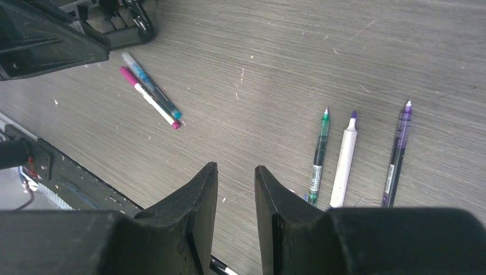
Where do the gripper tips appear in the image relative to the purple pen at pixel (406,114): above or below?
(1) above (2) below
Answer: (2) below
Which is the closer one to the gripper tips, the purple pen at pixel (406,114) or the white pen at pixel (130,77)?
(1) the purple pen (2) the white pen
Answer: (1) the purple pen
